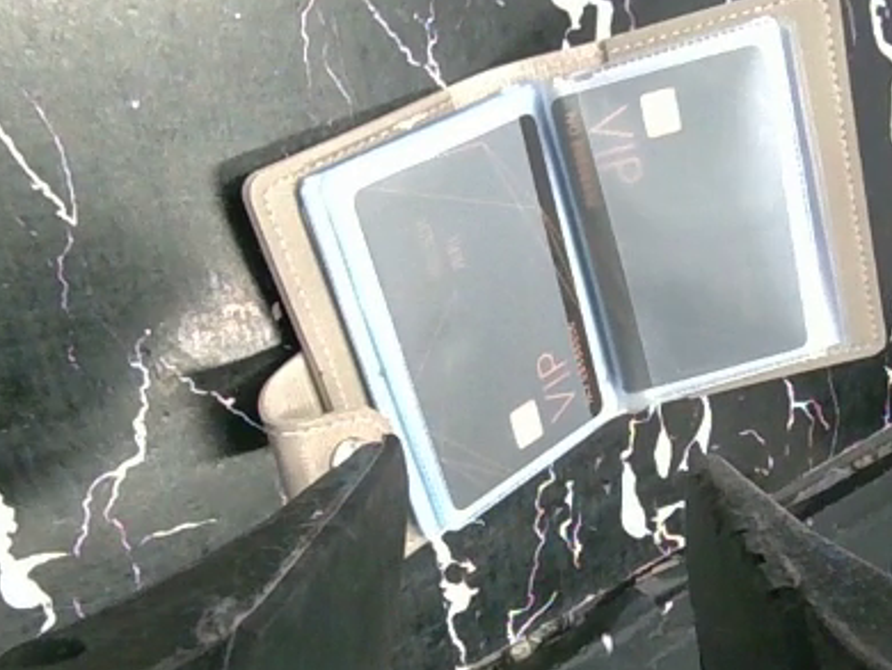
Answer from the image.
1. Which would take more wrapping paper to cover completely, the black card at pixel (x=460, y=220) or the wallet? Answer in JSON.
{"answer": "the wallet"}
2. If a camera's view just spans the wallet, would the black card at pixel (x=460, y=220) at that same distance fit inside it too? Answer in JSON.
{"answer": "yes"}
